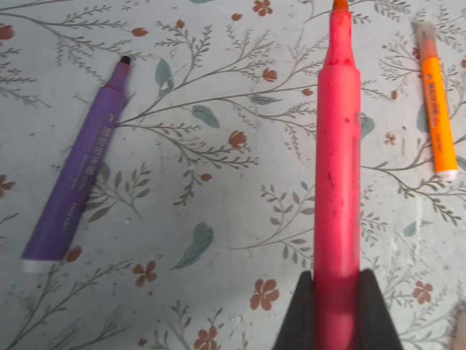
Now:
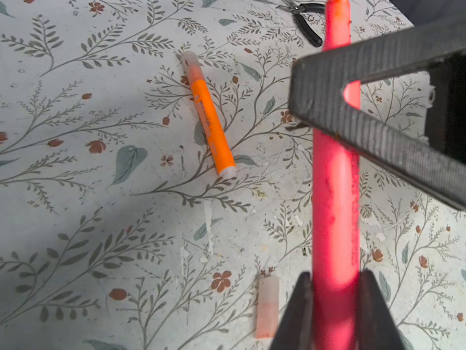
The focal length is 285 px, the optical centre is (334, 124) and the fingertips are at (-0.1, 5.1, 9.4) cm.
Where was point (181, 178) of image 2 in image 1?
[400, 163]
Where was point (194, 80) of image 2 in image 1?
[428, 56]
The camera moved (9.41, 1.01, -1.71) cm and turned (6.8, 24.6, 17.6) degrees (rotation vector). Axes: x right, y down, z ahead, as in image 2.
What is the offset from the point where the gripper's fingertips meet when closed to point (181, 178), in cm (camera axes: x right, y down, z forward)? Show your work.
Match in image 1: (400, 163)
Lens distortion: small
Corrected for the turn = (400, 163) rotated by (-6.8, -24.6, -17.6) degrees = (292, 194)
Shift in x = 292 − 181 = 111 px
Pixels from centre = 292 − 334 = -42 px
Depth = (focal length × move right − pixels from centre × move ahead) / shift = (285 × 9.41 − (-42) × (-1.71)) / 111 = (2681.85 − 71.82) / 111 = 2610.03 / 111 = 23.5 cm
Right of the camera ≈ -12.7 cm
Down from the camera ≈ 4.2 cm
From the fingertips = (right, down, depth) − fingertips = (-12.7, 4.2, 23.5) − (-0.1, 5.1, 9.4) = (-12.6, -0.9, 14.1) cm
Would the fingertips close on that exact spot? no
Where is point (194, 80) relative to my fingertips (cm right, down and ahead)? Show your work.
Match in image 1: (428, 56)
Lens distortion: small
Corrected for the turn = (428, 56) rotated by (-6.8, -24.6, -17.6) degrees = (285, 87)
Shift in x = 285 − 194 = 91 px
Pixels from centre = 285 − 334 = -49 px
Depth = (focal length × move right − pixels from centre × move ahead) / shift = (285 × 9.41 − (-49) × (-1.71)) / 91 = (2681.85 − 83.79) / 91 = 2598.06 / 91 = 28.6 cm
Right of the camera ≈ -14.1 cm
Down from the camera ≈ -4.1 cm
From the fingertips = (right, down, depth) − fingertips = (-14.1, -4.1, 28.6) − (-0.1, 5.1, 9.4) = (-14.0, -9.2, 19.2) cm
Would the fingertips close on that exact spot? no
